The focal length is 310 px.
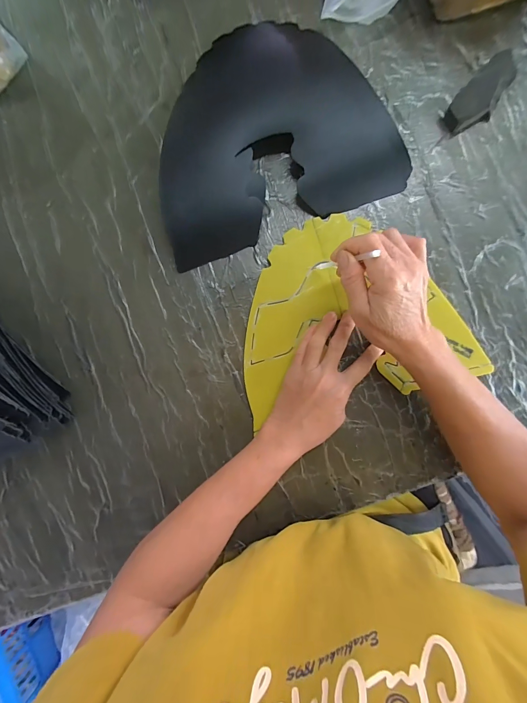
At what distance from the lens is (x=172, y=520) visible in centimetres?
31.4

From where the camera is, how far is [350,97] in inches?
12.99

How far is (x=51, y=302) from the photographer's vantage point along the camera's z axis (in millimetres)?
383

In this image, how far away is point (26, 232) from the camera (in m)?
0.38

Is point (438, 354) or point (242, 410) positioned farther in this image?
point (242, 410)

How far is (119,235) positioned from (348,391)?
12.69 inches

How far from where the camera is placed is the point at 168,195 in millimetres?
351

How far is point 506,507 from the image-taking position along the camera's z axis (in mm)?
290

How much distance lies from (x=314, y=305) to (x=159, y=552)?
29.6 cm

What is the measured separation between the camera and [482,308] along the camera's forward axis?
1.156 ft

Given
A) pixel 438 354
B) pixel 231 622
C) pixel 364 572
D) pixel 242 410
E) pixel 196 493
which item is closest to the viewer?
pixel 231 622

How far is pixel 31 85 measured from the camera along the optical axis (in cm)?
37.0

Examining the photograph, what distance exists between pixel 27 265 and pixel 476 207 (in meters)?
0.53

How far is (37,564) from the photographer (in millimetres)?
388

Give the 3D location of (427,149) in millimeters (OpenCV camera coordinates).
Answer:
(183, -226, 351)

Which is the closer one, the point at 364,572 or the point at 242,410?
the point at 364,572

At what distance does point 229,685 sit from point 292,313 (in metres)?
0.31

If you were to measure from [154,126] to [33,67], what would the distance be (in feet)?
0.52

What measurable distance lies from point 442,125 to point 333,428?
0.36 m

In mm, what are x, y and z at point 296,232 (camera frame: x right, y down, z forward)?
(38, -138, 364)

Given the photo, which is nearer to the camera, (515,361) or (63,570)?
(515,361)

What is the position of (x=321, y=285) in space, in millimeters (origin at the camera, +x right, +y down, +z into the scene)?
(67, -76, 360)

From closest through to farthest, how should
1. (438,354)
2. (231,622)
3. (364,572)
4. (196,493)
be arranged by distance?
(231,622) < (364,572) < (438,354) < (196,493)
